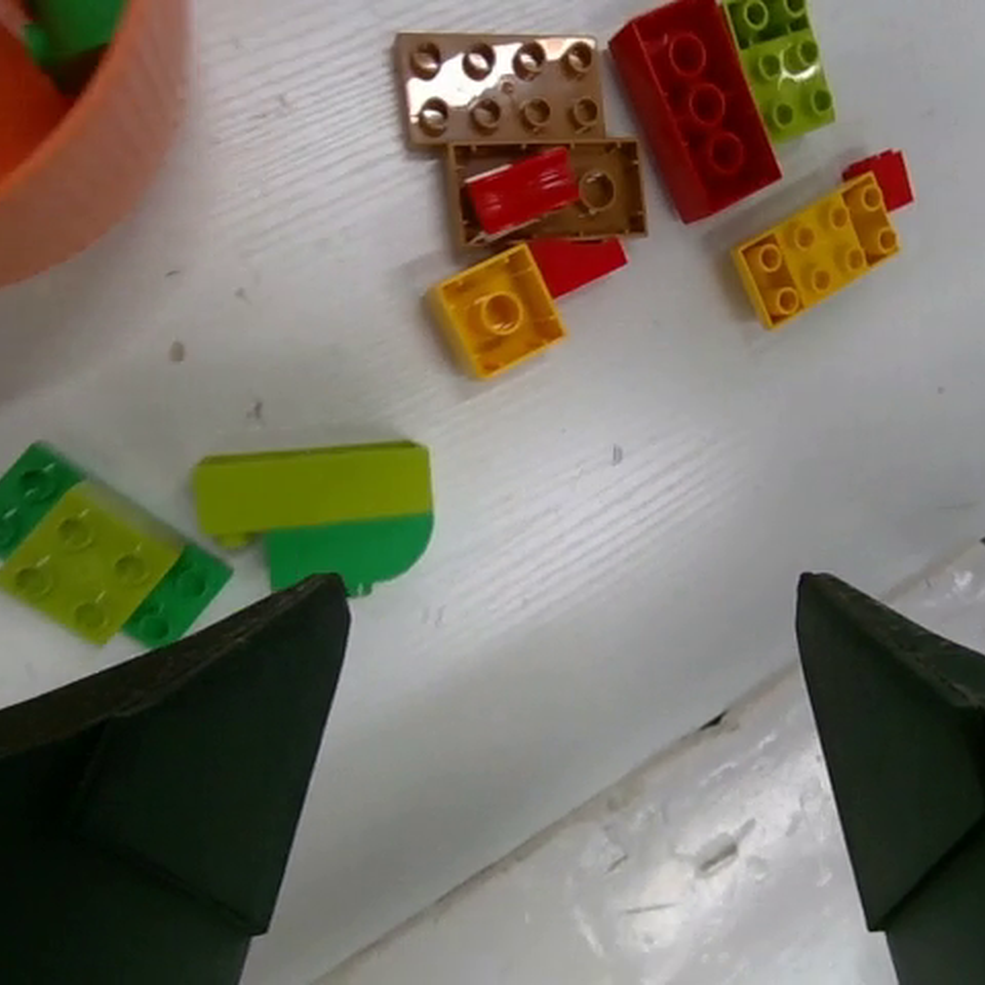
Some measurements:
> For a loop over y counting up from 0 in top-left-origin pixel coordinates, which is reached first, the small yellow square brick at (495, 308) or the red brick at (696, 105)?
(a) the small yellow square brick (b) the red brick
b
> If the image is given a quarter turn clockwise, would the small yellow square brick at (495, 308) end up below or above the lime-over-green rounded brick at (325, 507)?
(a) above (b) below
b
> Measuring distance in pixels from the image's bottom edge, which of the red brick at (696, 105) or the lime-over-green rounded brick at (325, 507) is farther?
(a) the red brick (b) the lime-over-green rounded brick
a
> Scanning the picture right to left like Arabic text, which would you reach first, the lime brick at (780, 62) or the small yellow square brick at (495, 308)?
(a) the small yellow square brick (b) the lime brick
b
> If I poke the left side of the lime-over-green rounded brick at (325, 507), as seen in the image, does it move closer to the lime brick at (780, 62)?
(a) yes (b) no
a
> Measuring in pixels up from the bottom edge of the photo, is the lime brick at (780, 62) at a greater height than the lime-over-green rounded brick at (325, 507)?
(a) yes (b) no
a
